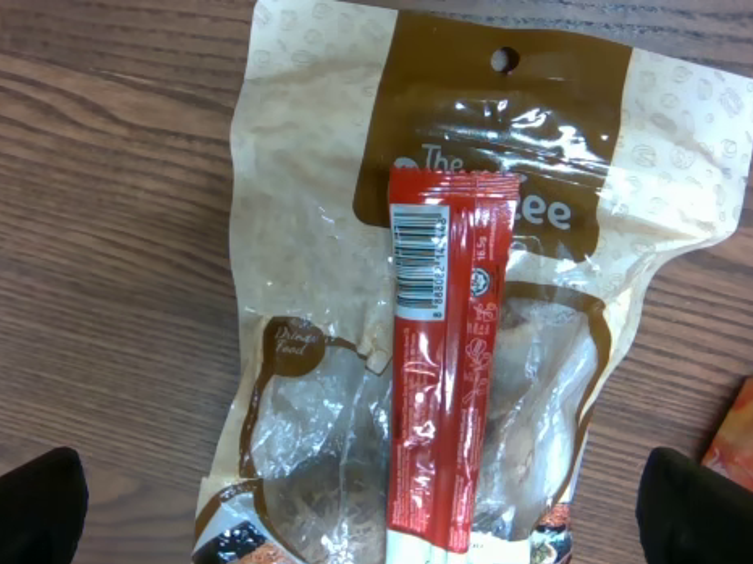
**From the wrist camera, does the thin red plastic stick packet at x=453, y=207 show up left or right of the gripper?**
Hmm, right.

**3 centimeters forward along the gripper axis — would that still leave it short of the thin red plastic stick packet? Return a boolean.**
True

